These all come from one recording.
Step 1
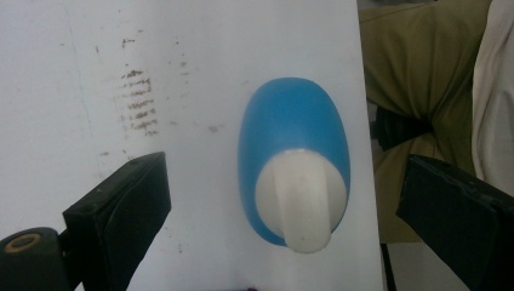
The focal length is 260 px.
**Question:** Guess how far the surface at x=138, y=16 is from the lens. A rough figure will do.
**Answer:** 28 centimeters

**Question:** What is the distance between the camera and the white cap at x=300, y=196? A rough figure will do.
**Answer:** 9 centimeters

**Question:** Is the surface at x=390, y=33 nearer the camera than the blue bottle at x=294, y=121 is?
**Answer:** no

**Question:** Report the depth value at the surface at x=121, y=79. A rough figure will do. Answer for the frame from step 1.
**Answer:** 28 centimeters

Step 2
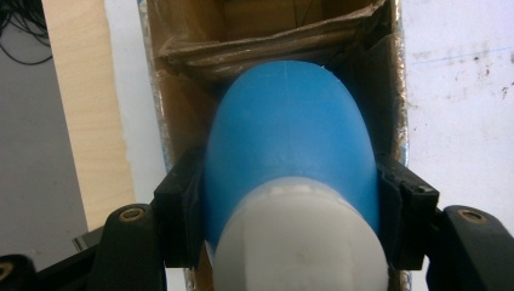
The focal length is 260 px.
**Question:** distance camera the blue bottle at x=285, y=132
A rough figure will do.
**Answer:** 8 centimeters

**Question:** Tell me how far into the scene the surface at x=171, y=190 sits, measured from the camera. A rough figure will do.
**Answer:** 7 centimeters

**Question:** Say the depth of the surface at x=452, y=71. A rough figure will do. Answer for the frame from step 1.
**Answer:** 37 centimeters

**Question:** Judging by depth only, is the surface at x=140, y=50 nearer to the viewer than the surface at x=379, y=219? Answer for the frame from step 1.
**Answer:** yes

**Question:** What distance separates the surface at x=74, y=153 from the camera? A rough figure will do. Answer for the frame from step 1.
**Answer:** 29 centimeters

